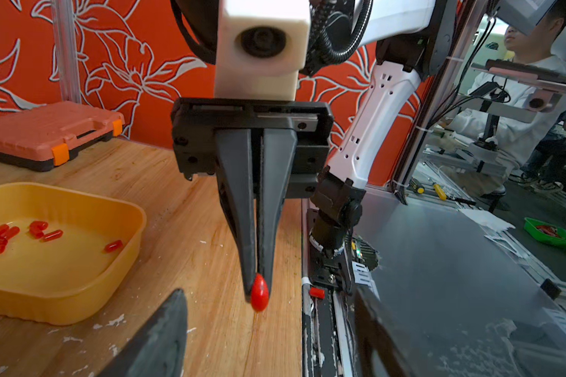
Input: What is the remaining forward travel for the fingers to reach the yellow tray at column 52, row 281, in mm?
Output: About 170 mm, forward only.
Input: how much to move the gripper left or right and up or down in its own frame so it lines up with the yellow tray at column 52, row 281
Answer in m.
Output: Go 0.288 m left and 0.207 m down.
